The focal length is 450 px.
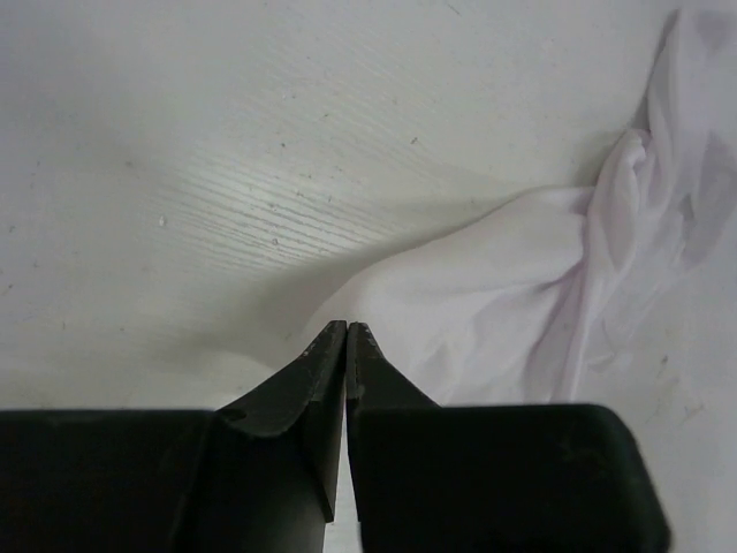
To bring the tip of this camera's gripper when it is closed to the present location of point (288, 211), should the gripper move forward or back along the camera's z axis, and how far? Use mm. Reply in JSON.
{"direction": "forward", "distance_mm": 64}

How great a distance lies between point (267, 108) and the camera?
0.678ft

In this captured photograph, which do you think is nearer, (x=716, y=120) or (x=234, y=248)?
(x=234, y=248)

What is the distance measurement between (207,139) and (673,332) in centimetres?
43.8

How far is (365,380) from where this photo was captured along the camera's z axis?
0.305ft

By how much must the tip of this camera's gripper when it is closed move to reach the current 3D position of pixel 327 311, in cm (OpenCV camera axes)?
(-1.1, -0.2, 7.6)

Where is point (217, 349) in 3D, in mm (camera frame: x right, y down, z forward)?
(-63, 29, 198)

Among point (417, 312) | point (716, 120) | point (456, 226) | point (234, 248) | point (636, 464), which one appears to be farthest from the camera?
point (716, 120)

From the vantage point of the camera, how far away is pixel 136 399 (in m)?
0.182

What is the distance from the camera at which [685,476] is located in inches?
17.41

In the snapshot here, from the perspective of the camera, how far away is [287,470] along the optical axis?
0.174 ft

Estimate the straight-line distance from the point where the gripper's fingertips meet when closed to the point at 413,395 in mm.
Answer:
66

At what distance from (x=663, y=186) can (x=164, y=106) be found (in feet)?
1.363

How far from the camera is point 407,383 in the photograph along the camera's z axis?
0.093 metres

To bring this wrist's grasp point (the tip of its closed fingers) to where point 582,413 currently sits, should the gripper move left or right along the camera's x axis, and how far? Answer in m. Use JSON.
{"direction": "right", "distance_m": 0.022}

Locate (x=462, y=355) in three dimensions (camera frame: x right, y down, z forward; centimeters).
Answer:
(6.2, 4.4, 27.1)

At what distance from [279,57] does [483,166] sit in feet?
0.455

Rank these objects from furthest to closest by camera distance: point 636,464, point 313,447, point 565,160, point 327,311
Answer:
point 565,160
point 327,311
point 313,447
point 636,464

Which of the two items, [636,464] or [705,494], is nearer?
[636,464]

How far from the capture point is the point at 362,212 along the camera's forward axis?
0.235 meters

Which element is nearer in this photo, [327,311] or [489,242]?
[327,311]

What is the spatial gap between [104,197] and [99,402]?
0.264 ft

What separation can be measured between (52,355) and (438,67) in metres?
0.239

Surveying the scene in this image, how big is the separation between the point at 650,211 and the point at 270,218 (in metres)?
0.347

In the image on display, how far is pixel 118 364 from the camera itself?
0.584 feet

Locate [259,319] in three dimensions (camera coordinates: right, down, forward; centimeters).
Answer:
(-4.6, 1.7, 20.8)

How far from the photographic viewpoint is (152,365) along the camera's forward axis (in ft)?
0.606
